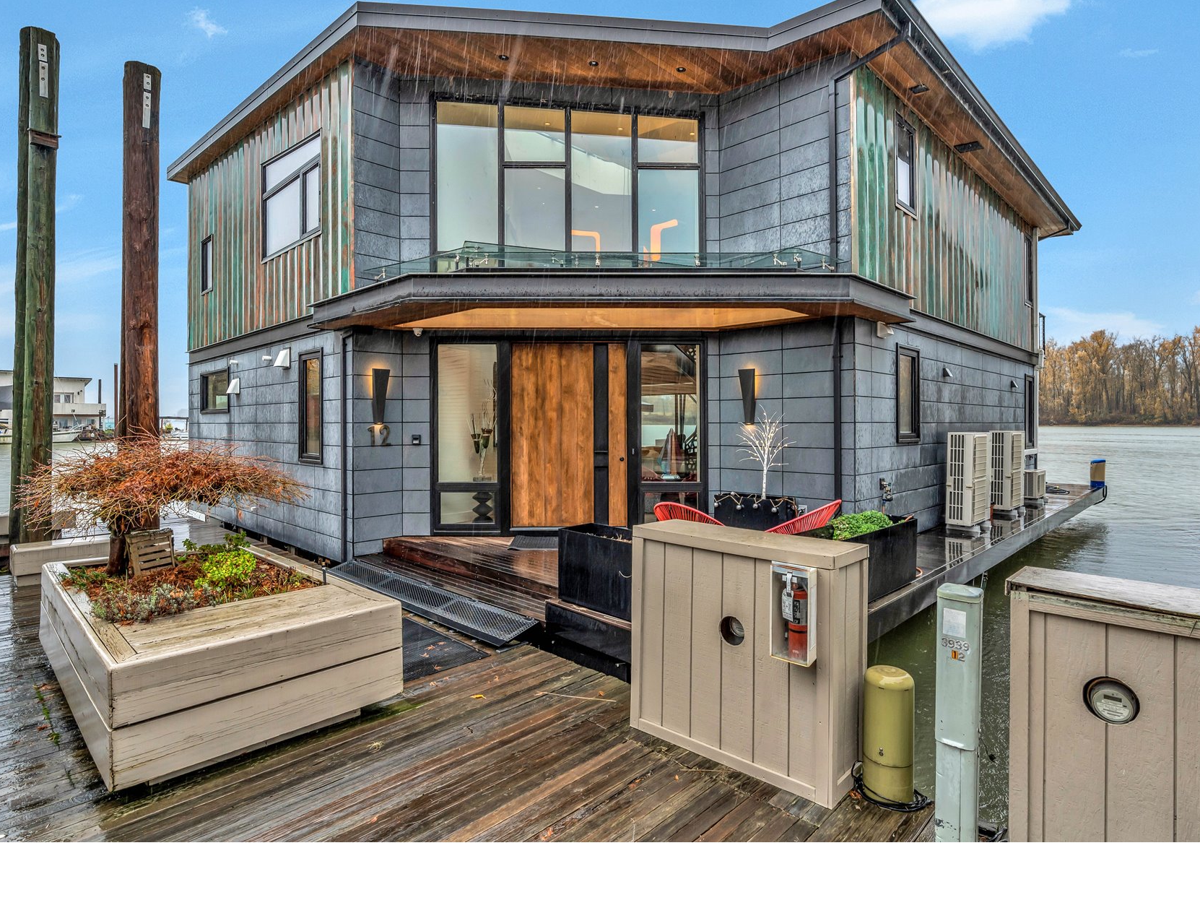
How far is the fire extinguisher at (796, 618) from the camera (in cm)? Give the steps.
Endpoints: (795, 574), (794, 660)
Actual size ≈ 33.0 cm
Apparent size = √((795 - 794)² + (660 - 574)²) = 86 px
Focal length ≈ 660 px
Depth = focal length · actual size / apparent size = 660 · 33.0 / 86 = 253.3 cm
